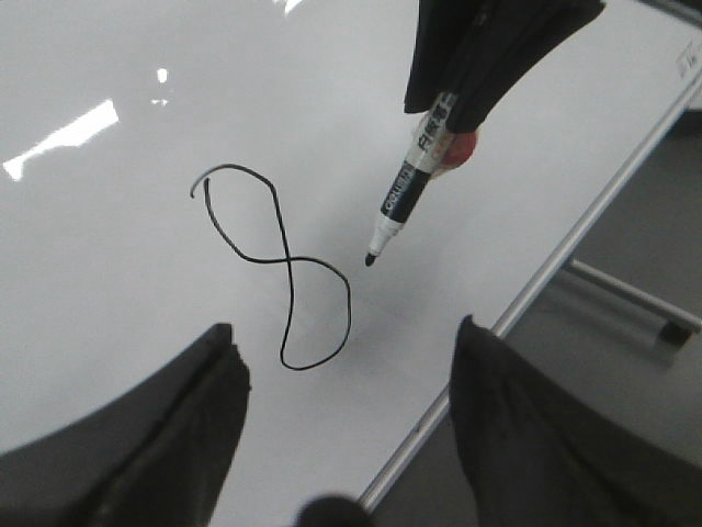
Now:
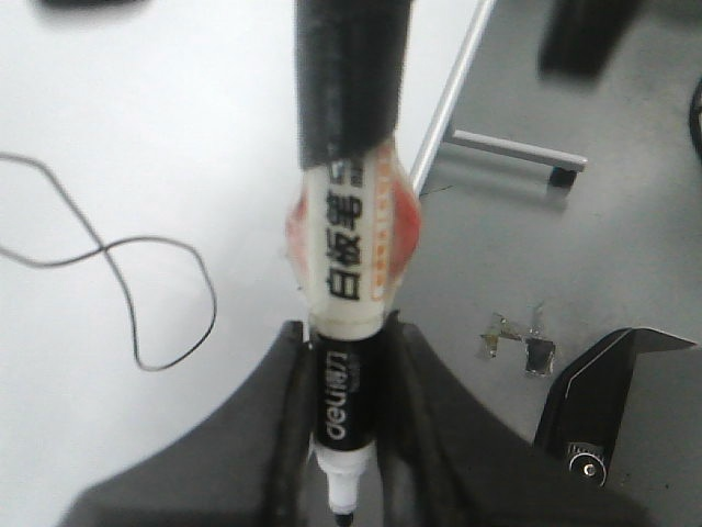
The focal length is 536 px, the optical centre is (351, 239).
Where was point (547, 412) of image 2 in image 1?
out of view
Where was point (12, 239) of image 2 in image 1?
[234, 233]
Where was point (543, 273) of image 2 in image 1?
[634, 426]
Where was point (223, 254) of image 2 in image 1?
[366, 292]
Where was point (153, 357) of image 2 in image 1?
[293, 356]
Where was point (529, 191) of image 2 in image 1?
[636, 338]
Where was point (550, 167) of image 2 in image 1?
[663, 320]
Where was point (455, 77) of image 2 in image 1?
[593, 204]
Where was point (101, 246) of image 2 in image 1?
[288, 257]
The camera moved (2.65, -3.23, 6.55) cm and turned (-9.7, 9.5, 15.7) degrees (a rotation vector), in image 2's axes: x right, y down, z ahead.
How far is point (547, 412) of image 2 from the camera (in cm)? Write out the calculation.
Same point in image 1: out of view, so can't triangulate
Depth: about 98.2 cm
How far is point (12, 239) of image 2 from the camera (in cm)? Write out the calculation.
Same point in image 1: (234, 233)
Lens distortion: small
With the camera's turn undone = (234, 233) rotated by (9.7, -9.5, -15.7) degrees = (126, 186)
Shift in x = 126 - 12 = 114 px
Pixels from centre = 126 - 351 = -225 px
Depth = (focal length * move right - pixels from centre * move ahead) / shift = (536 * 2.65 - (-225) * 6.55) / 114 = (1420.4 - (-1473.75)) / 114 = 2894.15 / 114 = 25.4 cm
